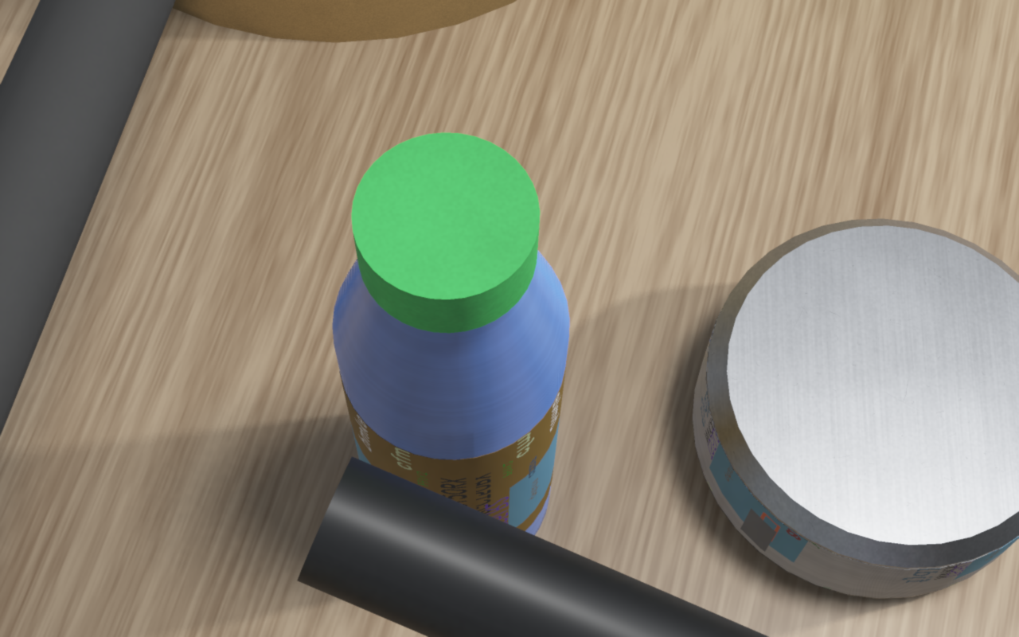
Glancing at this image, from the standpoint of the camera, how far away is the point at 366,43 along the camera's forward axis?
0.426 m

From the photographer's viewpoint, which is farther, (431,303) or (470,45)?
(470,45)

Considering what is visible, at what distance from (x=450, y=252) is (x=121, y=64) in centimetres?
7.4

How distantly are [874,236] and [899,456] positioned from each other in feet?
0.177

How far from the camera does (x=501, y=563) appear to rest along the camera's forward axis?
0.801 feet

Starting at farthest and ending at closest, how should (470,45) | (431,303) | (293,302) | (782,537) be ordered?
(470,45)
(293,302)
(782,537)
(431,303)

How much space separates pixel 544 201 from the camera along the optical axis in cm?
40.7

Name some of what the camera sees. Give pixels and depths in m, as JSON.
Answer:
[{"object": "bottle", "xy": [454, 327], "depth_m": 0.252}]

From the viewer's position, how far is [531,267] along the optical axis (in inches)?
9.96

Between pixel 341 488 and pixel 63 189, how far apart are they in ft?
0.224

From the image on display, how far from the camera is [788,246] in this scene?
36.6cm

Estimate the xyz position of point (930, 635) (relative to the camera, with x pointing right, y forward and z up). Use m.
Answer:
(0.097, 0.362, -0.073)

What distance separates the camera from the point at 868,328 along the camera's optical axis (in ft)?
1.165

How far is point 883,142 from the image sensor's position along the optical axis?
16.37 inches

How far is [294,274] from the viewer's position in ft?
1.304

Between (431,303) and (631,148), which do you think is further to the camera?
(631,148)

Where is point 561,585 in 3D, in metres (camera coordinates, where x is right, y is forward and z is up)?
(0.008, 0.245, -0.042)

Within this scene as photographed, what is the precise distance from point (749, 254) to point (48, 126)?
199 mm
